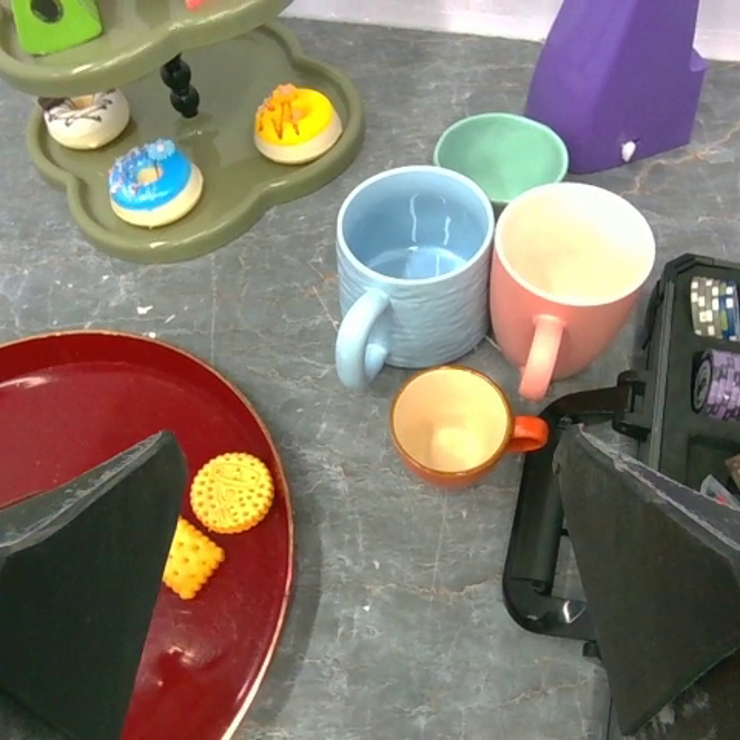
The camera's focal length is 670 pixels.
Which way does the small orange cup have to go in the picture to reach the blue mug? Up or down?
up
Which way should the gripper move sideways to get away from the blue mug, left or right?
left
i'm wondering: would 110 mm forward take the fingertips past the blue mug?
no
To line up with the small orange cup, should the gripper sidestep left or right?
right
